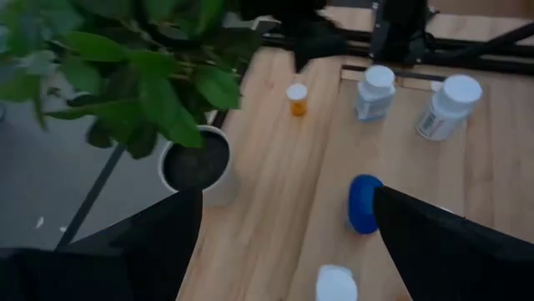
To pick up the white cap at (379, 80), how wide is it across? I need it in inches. Best guess: 1.5 inches.
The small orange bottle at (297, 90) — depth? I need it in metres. About 0.592 metres.
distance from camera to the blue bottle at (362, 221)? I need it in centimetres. I'd estimate 29.1 centimetres.
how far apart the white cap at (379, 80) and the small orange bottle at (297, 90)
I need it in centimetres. Just about 24.1 centimetres.
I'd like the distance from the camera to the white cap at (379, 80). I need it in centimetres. It's 37.2 centimetres away.
